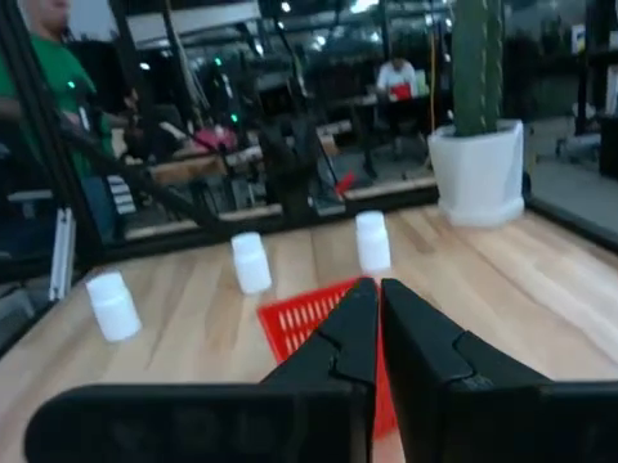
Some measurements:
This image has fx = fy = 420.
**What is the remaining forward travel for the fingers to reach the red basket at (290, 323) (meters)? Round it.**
0.24

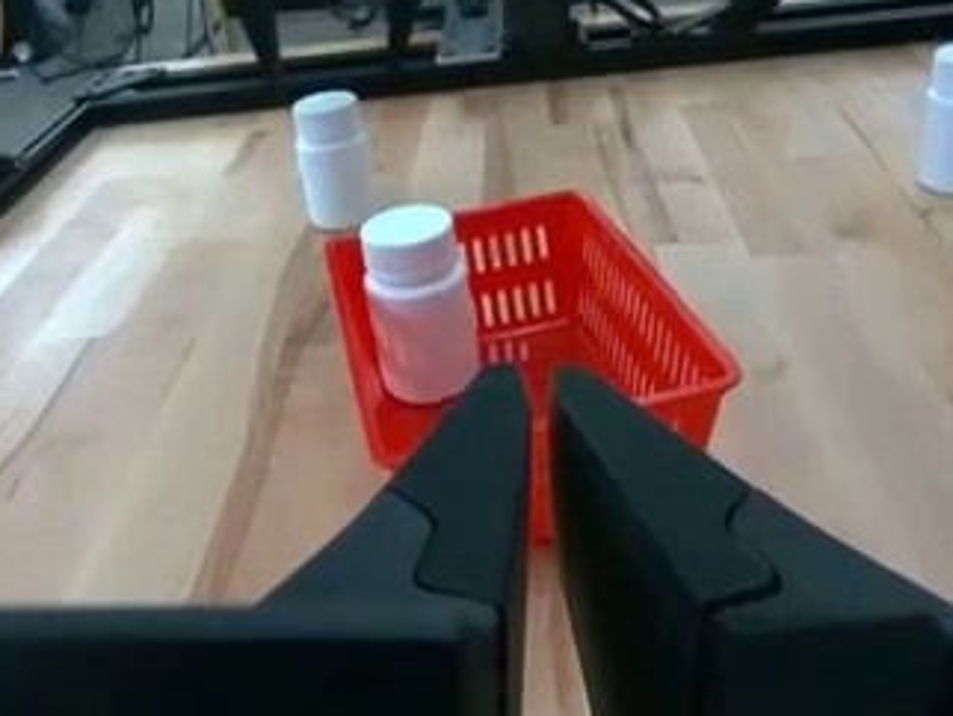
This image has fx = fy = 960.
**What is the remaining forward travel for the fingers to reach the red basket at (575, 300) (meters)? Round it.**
0.29

